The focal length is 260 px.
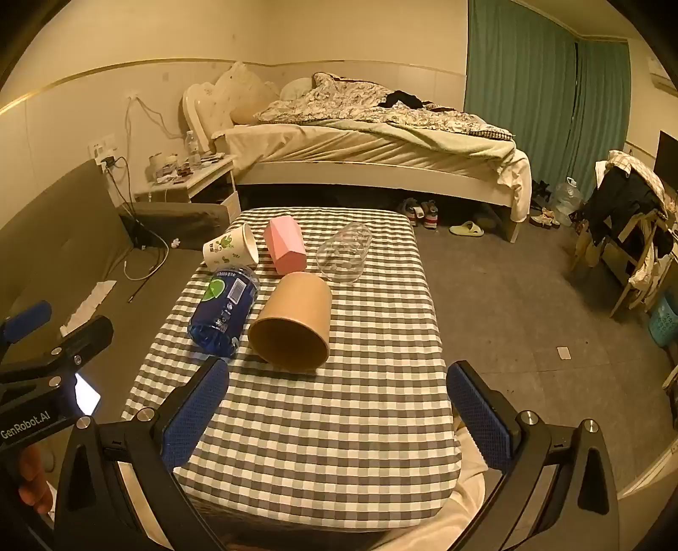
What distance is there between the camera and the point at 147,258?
2.554ft

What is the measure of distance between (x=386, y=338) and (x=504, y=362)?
79.0 centimetres

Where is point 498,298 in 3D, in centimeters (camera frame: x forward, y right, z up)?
(106.9, 75.0, -6.5)

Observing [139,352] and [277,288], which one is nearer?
[277,288]

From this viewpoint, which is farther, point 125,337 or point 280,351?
point 125,337

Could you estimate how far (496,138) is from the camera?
108.4 centimetres

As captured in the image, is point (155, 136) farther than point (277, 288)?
Yes

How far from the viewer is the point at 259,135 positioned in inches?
49.71

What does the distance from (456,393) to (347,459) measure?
0.170 metres

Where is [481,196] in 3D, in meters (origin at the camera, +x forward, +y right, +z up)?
(1.282, 0.817, 0.510)

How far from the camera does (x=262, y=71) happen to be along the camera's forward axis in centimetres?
187.0

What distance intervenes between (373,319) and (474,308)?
2.887ft

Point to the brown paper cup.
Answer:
(293,324)

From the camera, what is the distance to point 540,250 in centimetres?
139.6

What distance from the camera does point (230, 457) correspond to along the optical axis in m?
0.200

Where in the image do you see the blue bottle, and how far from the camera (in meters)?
(225, 312), 0.272 meters

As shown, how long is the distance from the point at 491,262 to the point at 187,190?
1554 mm

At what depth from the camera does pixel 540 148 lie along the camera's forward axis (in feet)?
6.865

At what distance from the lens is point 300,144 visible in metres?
1.272
